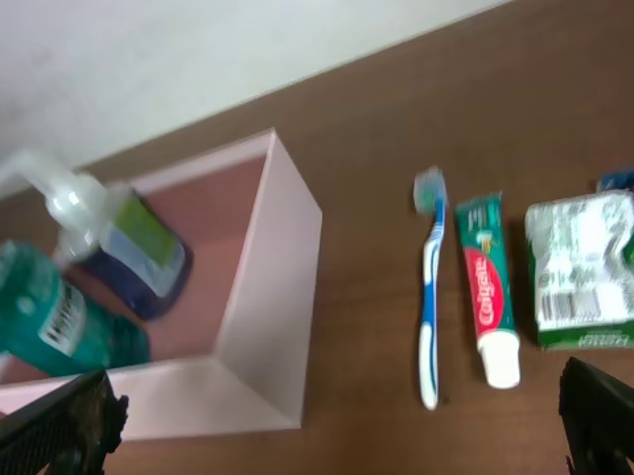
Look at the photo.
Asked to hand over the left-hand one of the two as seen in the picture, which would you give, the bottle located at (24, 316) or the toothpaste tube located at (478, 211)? the bottle
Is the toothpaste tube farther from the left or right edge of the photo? left
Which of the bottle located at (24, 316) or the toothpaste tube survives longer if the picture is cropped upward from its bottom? the toothpaste tube
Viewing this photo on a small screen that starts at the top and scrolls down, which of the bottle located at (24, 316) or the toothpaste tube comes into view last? the bottle
